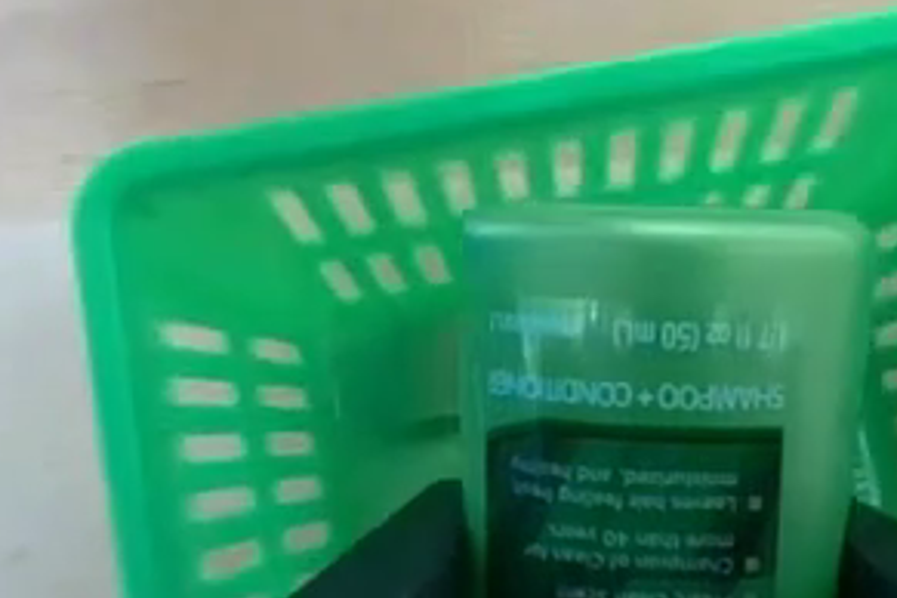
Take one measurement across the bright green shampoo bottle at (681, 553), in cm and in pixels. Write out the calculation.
True span ~ 3.1 cm
Edges: (476, 553), (839, 553)
Span in pixels = 839 - 476 = 363 px
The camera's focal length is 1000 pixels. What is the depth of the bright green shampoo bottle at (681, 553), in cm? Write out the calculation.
Distance from the camera = focal length * true span / span in pixels = 1000 * 3.1 / 363 = 8.5 cm
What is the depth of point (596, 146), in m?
0.122
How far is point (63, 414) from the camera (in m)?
0.166
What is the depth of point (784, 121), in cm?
12.6
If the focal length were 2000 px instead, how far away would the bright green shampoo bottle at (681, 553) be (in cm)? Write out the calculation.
Distance from the camera = focal length * true span / span in pixels = 2000 * 3.1 / 363 = 17.1 cm
